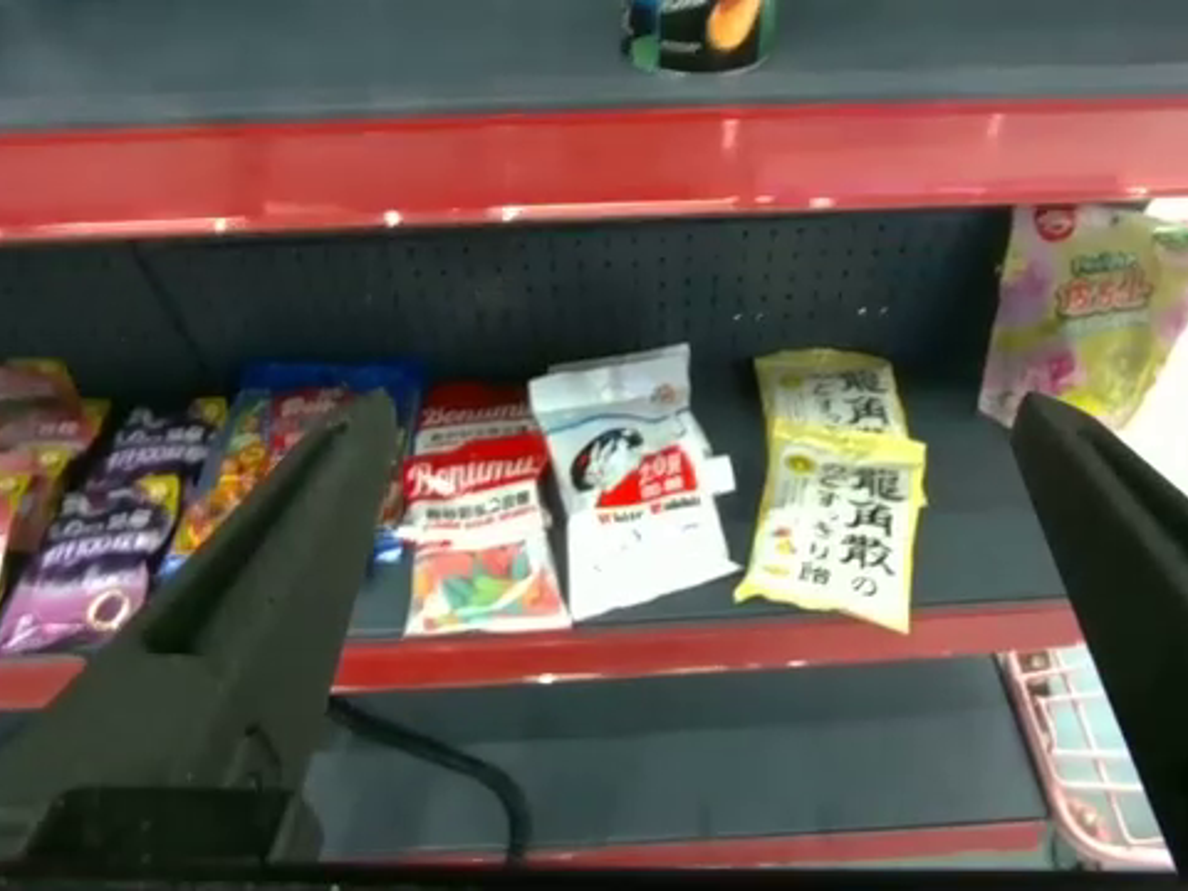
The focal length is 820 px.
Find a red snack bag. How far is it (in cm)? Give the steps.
Location: (483, 582)
Edge pixels: (482, 442), (487, 630)
Span in pixels = √((487 − 482)² + (630 − 442)²) = 188 px
True span ≈ 16.1 cm
Distance from the camera = focal length × true span ÷ span in pixels = 820 × 16.1 ÷ 188 = 70.2 cm
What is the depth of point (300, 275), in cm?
73.1
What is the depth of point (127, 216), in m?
0.330
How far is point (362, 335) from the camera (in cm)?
77.8
